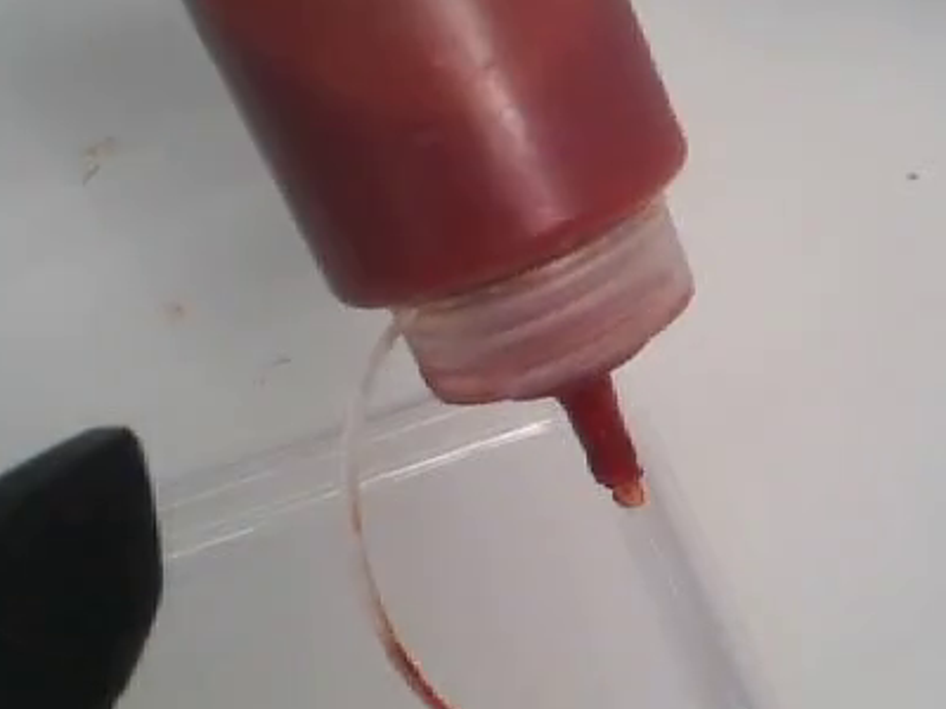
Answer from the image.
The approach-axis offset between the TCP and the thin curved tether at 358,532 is 18 centimetres.
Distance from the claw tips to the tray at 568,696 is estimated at 21 centimetres.
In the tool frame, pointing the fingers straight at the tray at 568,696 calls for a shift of 1 centimetre to the left and 15 centimetres down.
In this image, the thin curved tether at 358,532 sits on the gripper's left.
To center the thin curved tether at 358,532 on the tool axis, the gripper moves 7 centimetres to the left and 12 centimetres down.
